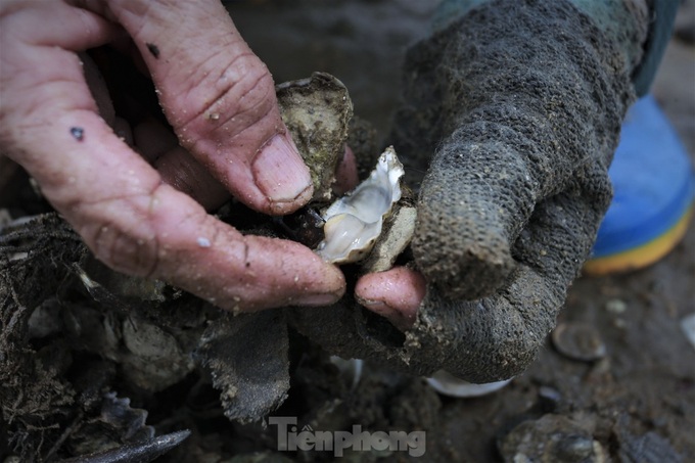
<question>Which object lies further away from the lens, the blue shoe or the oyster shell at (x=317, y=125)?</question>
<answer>blue shoe</answer>
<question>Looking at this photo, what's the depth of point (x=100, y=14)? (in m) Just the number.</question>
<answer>0.208</answer>
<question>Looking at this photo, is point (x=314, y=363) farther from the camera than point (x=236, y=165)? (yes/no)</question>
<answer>yes</answer>
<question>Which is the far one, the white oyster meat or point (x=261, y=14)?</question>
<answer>point (x=261, y=14)</answer>
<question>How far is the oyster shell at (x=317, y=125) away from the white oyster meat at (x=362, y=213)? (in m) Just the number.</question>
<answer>0.026</answer>
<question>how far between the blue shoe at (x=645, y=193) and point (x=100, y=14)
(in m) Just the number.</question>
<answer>0.255</answer>
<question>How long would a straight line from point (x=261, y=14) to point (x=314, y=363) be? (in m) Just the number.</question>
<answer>0.285</answer>
